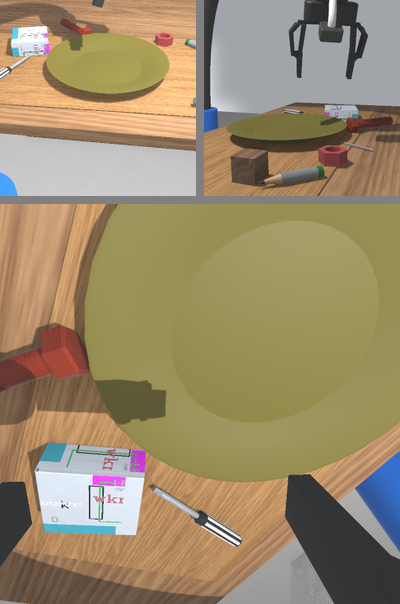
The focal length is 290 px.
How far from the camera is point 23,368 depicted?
0.577 ft

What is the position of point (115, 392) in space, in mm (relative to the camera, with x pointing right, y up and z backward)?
(-61, 9, -199)

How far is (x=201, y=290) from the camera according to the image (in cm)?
18.4

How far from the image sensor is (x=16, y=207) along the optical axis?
152 mm

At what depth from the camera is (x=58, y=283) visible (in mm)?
174

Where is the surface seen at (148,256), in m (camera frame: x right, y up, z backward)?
(-0.029, 0.083, -0.160)

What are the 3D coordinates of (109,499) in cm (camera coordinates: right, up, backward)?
(-7.9, -8.3, -24.1)

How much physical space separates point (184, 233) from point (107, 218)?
0.045 metres

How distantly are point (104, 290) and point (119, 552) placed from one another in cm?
31.8

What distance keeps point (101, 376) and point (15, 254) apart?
87mm

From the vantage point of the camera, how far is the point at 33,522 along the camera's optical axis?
0.300 meters

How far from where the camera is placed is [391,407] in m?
0.241

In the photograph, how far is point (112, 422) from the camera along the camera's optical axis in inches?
9.37

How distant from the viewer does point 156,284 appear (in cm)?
17.3

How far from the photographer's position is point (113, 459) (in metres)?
0.242

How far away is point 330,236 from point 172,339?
11.4cm
